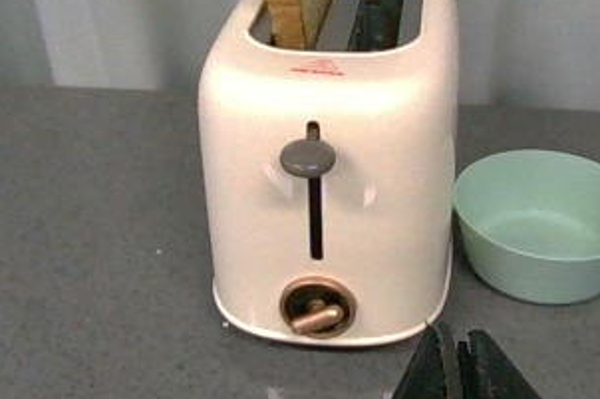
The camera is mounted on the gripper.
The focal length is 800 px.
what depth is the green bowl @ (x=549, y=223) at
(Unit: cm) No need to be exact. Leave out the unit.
55
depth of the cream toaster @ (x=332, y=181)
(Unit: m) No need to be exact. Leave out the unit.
0.36
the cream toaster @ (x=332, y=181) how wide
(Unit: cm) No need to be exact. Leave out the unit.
12
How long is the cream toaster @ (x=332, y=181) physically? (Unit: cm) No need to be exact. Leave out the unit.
18
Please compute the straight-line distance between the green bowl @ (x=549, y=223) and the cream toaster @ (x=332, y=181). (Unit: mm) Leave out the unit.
232
